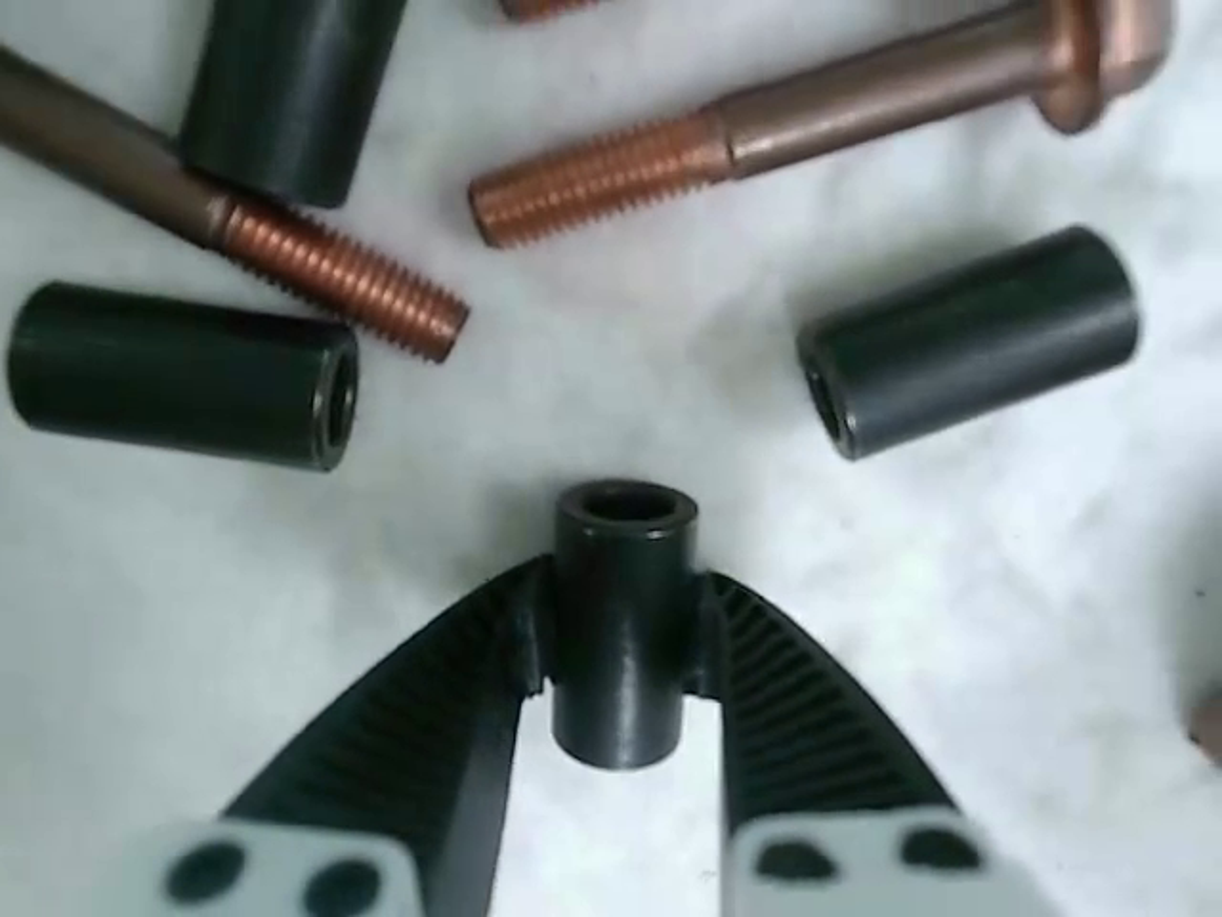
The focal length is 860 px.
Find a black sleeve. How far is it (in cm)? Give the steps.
Location: (621, 660)
Opposite edges: (620, 769), (629, 481)
Size in pixels = sqrt((629 - 620)**2 + (769 - 481)**2) = 288 px
Physical size ~ 4.4 cm
Depth = focal length * physical size / size in pixels = 860 * 4.4 / 288 = 13.1 cm
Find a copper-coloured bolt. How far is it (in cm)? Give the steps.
Location: (821, 115)
Opposite edges: (470, 183), (1168, 41)
Size in pixels = sqrt((1168 - 470)**2 + (183 - 41)**2) = 712 px
Physical size ~ 8.8 cm
Depth = focal length * physical size / size in pixels = 860 * 8.8 / 712 = 10.6 cm
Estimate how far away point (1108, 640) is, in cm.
14.7
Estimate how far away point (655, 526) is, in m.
0.121
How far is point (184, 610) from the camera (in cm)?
14.3
